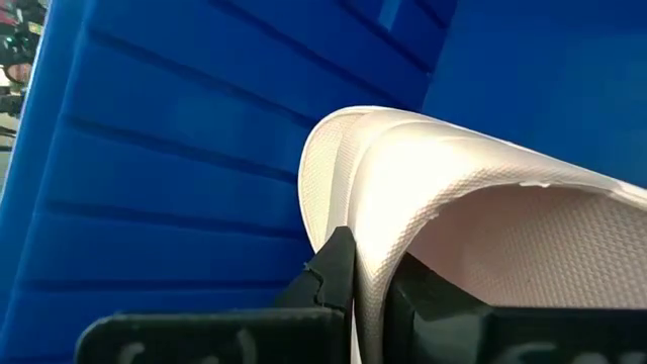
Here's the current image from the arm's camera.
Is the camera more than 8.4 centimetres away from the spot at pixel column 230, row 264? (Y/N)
Y
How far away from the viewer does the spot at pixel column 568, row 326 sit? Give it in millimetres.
35 millimetres
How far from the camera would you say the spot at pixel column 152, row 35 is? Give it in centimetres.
12.3 centimetres
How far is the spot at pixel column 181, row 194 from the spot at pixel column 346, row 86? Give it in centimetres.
10.3 centimetres
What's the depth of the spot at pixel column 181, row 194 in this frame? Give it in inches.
5.7 inches
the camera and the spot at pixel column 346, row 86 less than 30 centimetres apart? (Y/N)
Y
